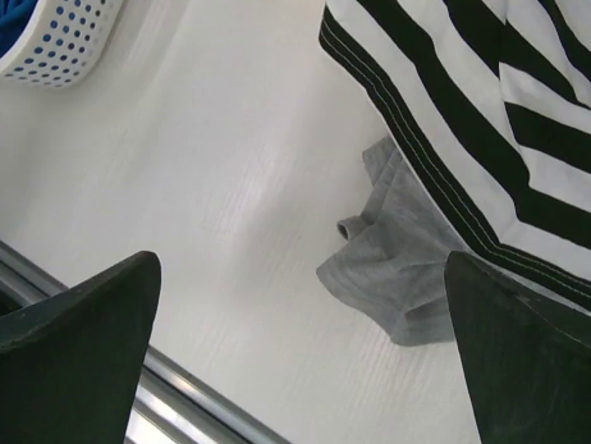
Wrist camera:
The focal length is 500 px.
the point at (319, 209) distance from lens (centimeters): 35
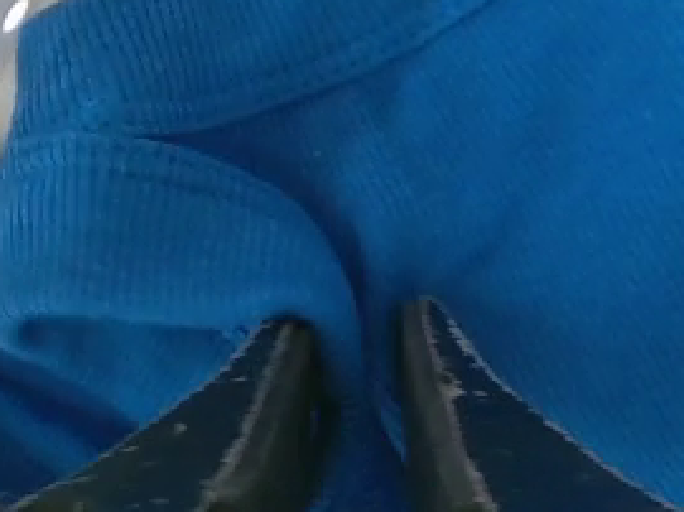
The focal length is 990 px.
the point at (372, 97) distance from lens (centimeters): 14
